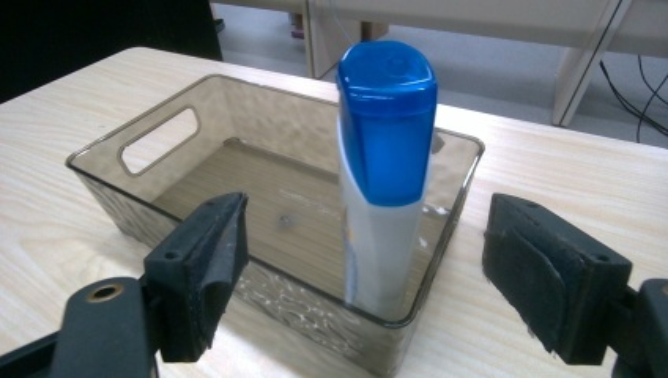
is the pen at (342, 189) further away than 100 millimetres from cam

Pen not visible.

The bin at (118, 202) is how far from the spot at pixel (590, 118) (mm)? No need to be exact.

1990

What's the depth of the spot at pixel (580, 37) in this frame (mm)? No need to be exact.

1358

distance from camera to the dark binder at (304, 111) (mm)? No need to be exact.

Not in the image.

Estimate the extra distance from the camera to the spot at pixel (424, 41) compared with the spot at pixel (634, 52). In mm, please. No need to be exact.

1005

